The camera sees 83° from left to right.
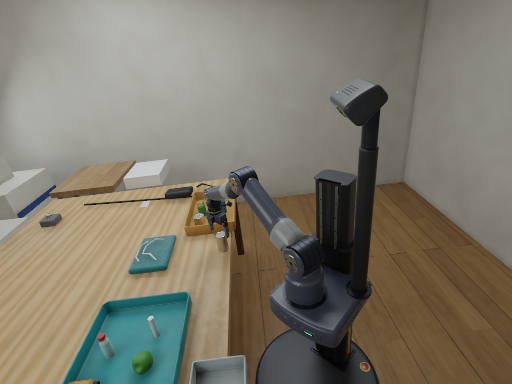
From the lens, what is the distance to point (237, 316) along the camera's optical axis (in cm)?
206.4

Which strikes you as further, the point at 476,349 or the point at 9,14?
the point at 9,14

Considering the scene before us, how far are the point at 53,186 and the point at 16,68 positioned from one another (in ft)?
3.792

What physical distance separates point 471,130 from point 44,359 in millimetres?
3097

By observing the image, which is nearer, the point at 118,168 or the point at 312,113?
the point at 118,168

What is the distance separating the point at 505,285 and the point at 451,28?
2.094 metres

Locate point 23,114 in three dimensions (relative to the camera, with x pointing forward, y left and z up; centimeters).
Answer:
(295.4, 235.6, 78.5)

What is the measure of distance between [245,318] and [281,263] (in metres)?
0.610

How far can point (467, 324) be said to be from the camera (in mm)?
1825

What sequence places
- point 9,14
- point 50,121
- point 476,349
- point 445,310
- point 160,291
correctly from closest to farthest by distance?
point 160,291 → point 476,349 → point 445,310 → point 9,14 → point 50,121

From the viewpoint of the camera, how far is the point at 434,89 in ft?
9.161

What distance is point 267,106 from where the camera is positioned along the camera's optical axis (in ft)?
10.061

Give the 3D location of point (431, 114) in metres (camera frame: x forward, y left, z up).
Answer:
(2.883, -1.735, 0.766)

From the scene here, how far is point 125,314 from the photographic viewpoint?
1255mm

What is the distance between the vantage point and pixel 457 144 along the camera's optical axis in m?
2.576

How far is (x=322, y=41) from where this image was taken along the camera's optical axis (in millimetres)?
2821

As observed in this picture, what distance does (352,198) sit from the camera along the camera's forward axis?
40.91 inches

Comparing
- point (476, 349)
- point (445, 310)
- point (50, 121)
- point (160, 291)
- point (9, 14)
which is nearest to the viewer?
point (160, 291)

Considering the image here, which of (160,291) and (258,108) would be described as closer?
(160,291)

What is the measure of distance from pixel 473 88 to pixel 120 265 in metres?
2.847

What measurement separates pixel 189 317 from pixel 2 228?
2051 mm

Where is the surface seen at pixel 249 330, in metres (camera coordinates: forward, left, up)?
(1.953, 0.044, -0.928)

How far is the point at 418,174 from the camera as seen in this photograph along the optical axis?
127.40 inches
